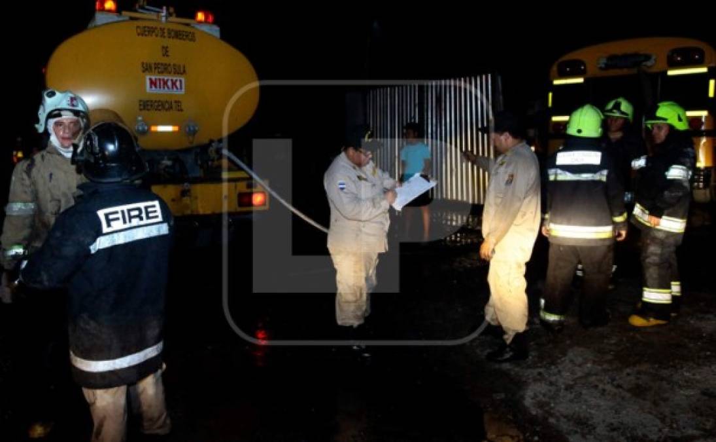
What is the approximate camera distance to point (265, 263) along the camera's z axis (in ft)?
24.0

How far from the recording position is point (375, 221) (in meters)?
4.41

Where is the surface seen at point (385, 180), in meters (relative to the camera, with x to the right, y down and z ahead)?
(0.23, -0.33, 4.71)

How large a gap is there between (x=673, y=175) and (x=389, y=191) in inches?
90.2

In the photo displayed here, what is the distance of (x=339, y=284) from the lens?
4457 mm

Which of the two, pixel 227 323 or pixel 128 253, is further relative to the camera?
pixel 227 323

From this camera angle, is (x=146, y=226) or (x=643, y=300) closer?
(x=146, y=226)

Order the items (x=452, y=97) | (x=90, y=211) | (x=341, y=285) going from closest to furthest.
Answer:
1. (x=90, y=211)
2. (x=341, y=285)
3. (x=452, y=97)

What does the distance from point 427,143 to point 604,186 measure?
289 inches

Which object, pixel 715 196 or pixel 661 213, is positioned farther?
pixel 715 196

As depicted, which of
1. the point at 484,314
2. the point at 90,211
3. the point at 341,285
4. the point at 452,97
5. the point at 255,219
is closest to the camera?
the point at 90,211

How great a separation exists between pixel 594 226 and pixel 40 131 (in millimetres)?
4125

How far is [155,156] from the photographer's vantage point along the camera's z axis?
624 cm

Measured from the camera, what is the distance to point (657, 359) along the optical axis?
4180 millimetres

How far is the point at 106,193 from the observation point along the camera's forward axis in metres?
2.55

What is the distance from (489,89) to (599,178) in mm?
6083

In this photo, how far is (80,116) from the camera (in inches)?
149

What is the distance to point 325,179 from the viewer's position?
4.36 m

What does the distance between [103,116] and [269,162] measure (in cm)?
758

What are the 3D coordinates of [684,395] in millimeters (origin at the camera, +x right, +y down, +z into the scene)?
(2078, 1110, 3641)

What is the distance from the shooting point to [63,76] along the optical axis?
5.34m

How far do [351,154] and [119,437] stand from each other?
246cm

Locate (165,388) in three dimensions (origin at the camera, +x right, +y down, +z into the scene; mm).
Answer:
(-1319, 1144, 3916)
